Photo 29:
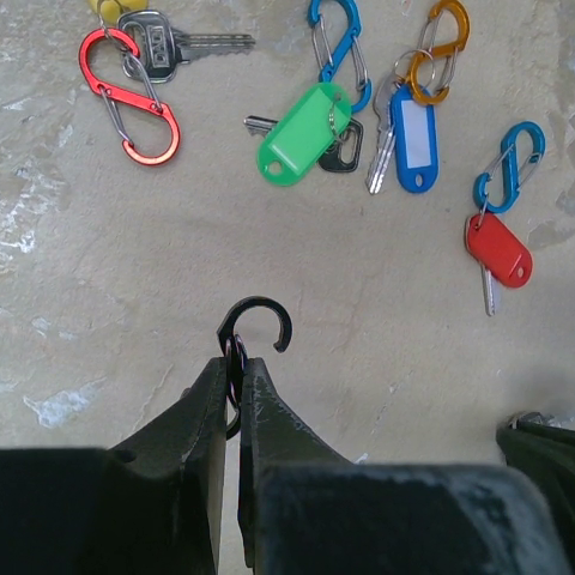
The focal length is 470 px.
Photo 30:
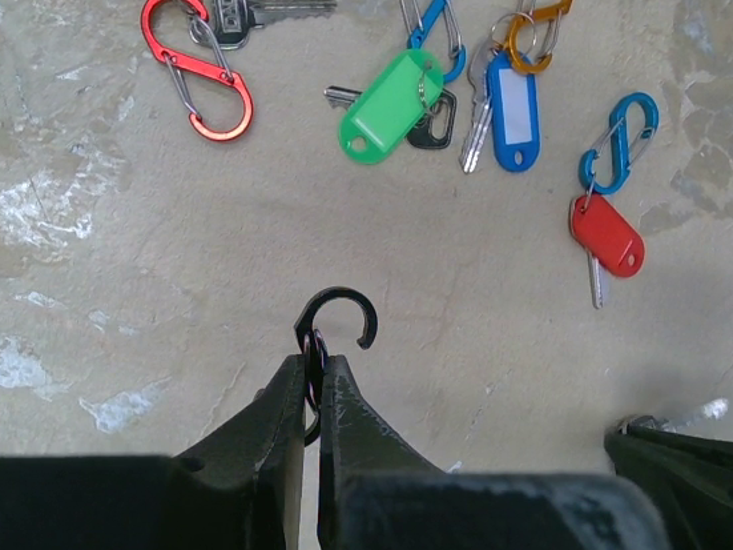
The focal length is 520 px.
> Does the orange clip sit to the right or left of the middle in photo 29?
right
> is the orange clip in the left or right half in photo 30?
right
